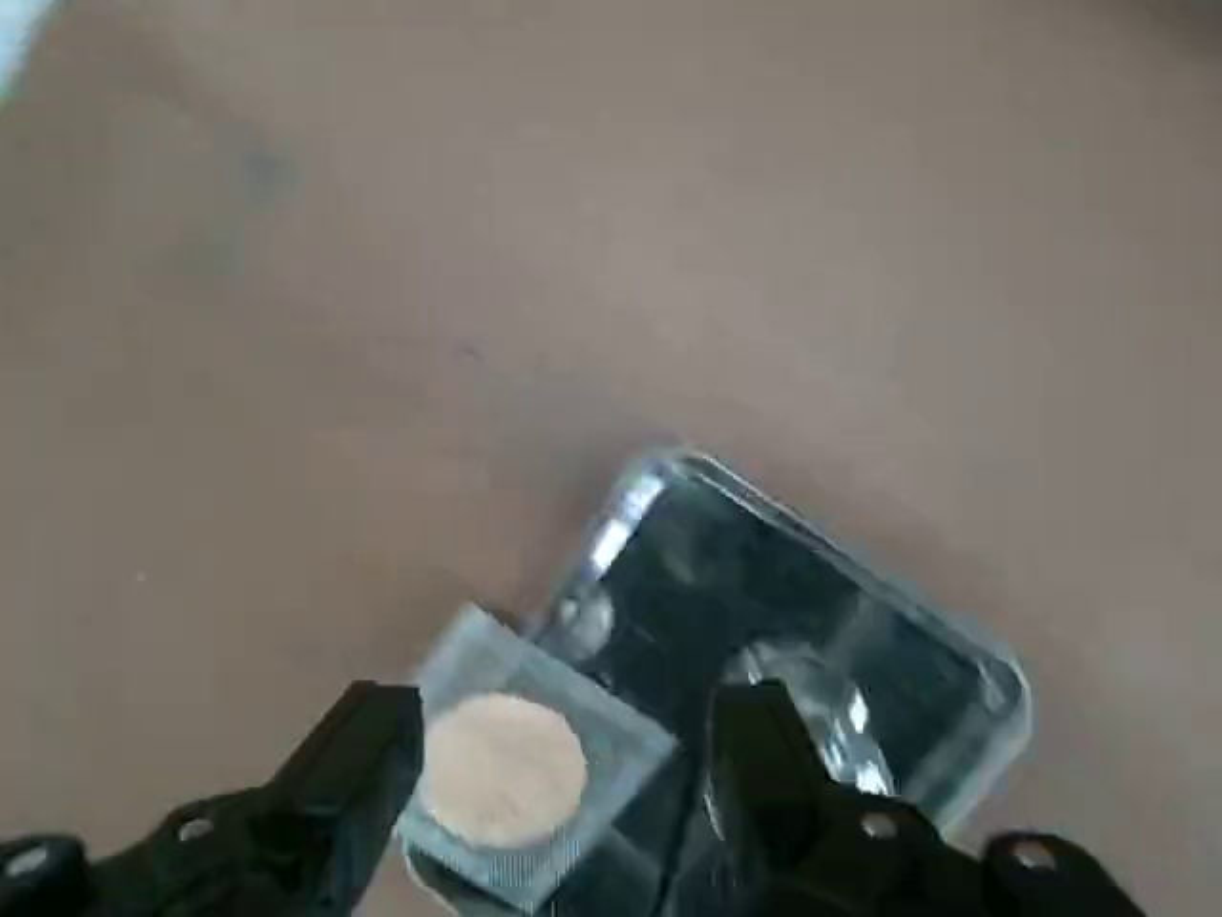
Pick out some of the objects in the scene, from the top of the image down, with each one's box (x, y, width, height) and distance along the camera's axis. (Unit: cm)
clear plastic case: [535, 451, 496, 380], 36.0 cm
round beige bandage packet: [420, 693, 166, 155], 36.4 cm

